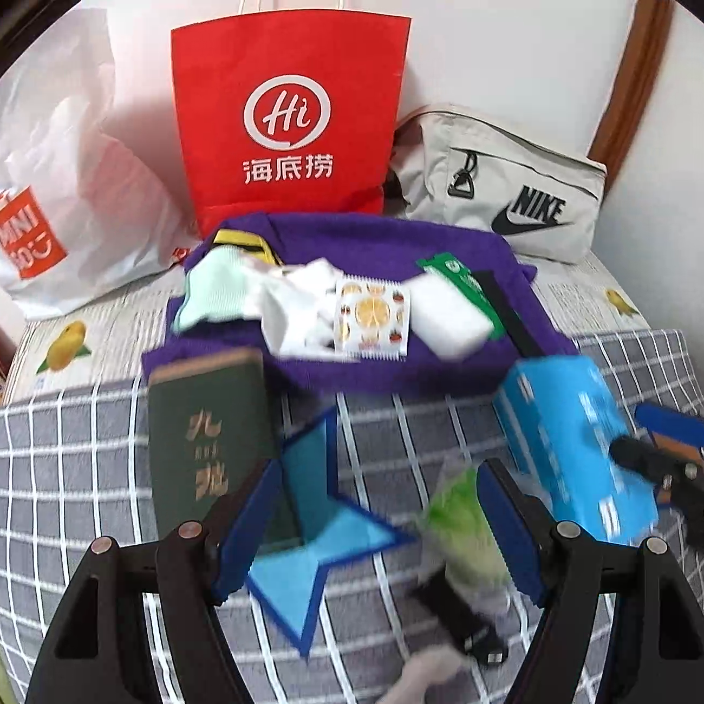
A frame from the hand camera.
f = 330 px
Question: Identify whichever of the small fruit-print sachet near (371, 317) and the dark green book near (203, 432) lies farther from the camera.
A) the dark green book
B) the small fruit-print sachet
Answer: B) the small fruit-print sachet

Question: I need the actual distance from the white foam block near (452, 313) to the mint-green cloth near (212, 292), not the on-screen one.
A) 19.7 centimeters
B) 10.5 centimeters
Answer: A) 19.7 centimeters

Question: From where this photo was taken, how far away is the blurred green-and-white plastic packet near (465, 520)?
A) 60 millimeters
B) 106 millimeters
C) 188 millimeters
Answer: C) 188 millimeters

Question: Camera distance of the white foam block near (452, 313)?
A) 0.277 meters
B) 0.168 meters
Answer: A) 0.277 meters

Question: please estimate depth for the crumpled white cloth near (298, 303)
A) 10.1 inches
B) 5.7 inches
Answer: A) 10.1 inches

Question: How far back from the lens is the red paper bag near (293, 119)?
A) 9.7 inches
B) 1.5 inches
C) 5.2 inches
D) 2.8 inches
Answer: A) 9.7 inches

